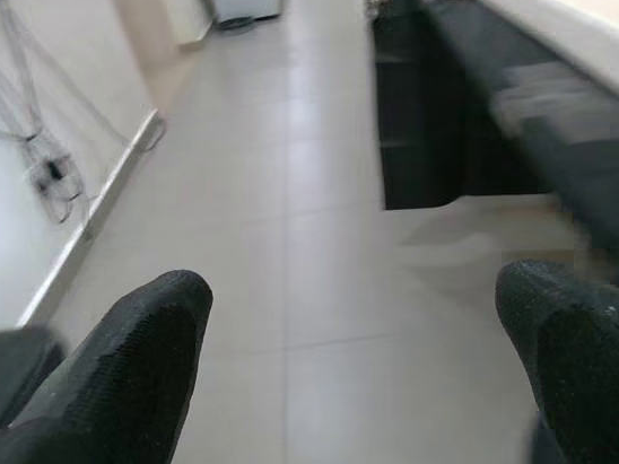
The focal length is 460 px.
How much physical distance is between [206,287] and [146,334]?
25 mm

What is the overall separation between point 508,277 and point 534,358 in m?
0.019

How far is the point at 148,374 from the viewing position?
0.075m

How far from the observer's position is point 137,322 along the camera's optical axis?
79 millimetres

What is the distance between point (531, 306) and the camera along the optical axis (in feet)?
0.287

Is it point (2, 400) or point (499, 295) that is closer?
point (499, 295)

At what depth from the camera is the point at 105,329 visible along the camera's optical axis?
0.077m

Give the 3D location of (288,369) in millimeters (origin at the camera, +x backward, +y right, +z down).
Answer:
(-1069, -45, 316)

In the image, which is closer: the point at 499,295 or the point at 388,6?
the point at 499,295

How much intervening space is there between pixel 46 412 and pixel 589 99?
41.6 centimetres

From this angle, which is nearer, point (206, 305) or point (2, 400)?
point (206, 305)

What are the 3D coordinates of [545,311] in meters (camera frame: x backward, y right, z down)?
(-0.083, 0.043, 0.014)

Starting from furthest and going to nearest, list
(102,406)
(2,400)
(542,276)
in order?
(2,400), (542,276), (102,406)

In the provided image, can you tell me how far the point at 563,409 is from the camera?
0.078 meters

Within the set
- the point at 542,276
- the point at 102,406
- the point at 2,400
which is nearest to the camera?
the point at 102,406

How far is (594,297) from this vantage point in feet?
0.249

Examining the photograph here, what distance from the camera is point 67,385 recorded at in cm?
6.6

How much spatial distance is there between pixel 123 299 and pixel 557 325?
0.078 meters

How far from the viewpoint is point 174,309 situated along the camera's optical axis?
0.087m

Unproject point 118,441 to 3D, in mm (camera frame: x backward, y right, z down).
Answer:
(-66, -27, 29)

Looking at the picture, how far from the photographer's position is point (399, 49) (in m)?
0.927

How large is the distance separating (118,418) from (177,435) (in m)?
0.021
